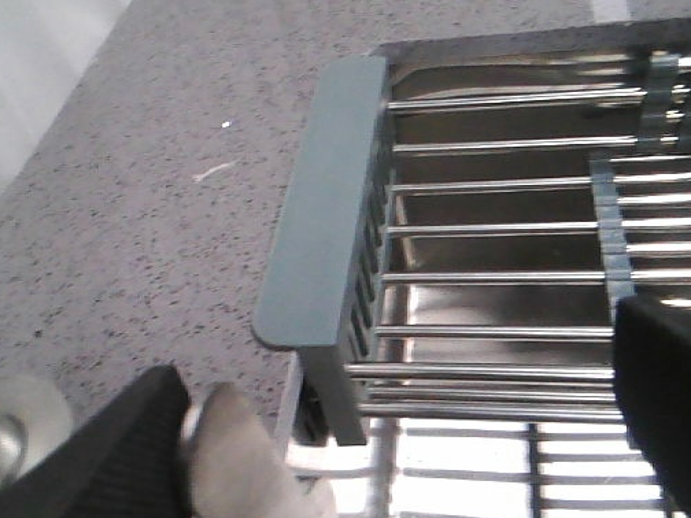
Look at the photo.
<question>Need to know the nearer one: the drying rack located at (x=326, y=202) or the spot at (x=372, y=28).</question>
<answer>the drying rack located at (x=326, y=202)</answer>
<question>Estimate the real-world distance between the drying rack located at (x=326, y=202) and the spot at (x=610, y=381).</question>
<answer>roughly 13.0 cm</answer>
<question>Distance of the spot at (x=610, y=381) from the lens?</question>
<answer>roughly 24.6 cm</answer>
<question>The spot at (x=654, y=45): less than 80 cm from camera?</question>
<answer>yes</answer>
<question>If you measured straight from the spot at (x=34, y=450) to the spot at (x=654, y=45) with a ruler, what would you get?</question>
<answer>roughly 32.4 cm</answer>
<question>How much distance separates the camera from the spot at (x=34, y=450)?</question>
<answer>roughly 15.2 cm</answer>
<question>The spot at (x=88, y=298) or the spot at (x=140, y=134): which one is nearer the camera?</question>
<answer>the spot at (x=88, y=298)</answer>
